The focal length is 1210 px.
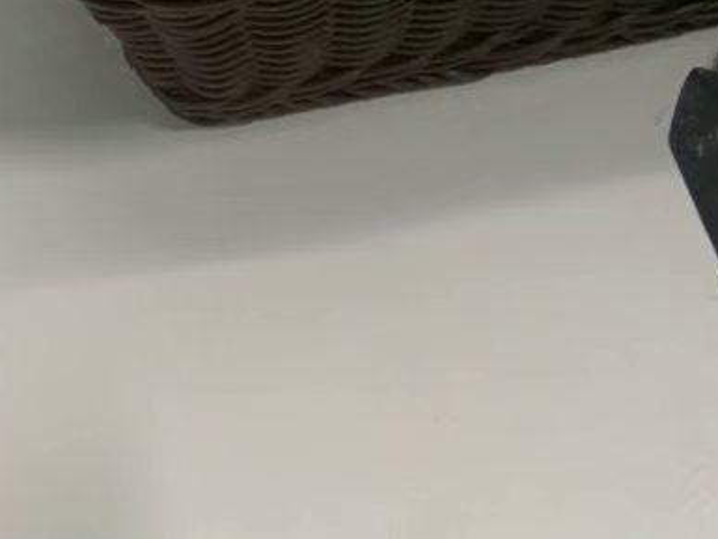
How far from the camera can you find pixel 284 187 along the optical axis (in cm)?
34.9

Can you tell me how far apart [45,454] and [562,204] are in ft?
0.51

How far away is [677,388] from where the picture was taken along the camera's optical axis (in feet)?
1.04

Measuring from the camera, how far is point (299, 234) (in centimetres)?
33.9

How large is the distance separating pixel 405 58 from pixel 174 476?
0.447 ft

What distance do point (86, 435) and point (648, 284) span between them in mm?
150

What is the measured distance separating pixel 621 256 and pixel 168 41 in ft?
0.44

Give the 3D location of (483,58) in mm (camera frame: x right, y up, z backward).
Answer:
(35, 63, -364)

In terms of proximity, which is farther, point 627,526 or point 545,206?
point 545,206

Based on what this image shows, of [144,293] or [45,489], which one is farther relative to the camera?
[144,293]

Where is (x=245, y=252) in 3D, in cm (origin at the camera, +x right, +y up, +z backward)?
(-3.3, 0.5, -33.6)

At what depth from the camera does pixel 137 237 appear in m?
0.34

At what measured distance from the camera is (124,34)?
315 mm

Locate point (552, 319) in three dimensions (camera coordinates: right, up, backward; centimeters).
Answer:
(4.7, -1.2, -32.6)

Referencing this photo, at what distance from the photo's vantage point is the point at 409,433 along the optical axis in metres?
0.31

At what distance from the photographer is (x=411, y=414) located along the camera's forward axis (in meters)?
0.31

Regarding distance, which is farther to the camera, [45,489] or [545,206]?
[545,206]

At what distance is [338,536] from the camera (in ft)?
0.96

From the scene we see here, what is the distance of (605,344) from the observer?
1.058 ft

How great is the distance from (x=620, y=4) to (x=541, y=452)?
0.13 m

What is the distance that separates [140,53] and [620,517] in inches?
6.57
